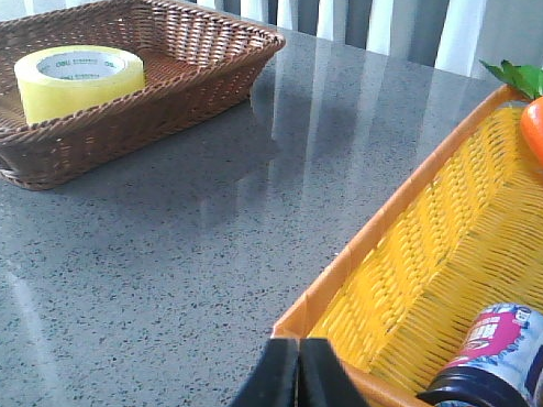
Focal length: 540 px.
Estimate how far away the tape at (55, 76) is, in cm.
49.2
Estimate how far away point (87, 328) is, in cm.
33.4
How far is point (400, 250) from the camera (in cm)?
32.7
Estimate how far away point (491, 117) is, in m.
0.454
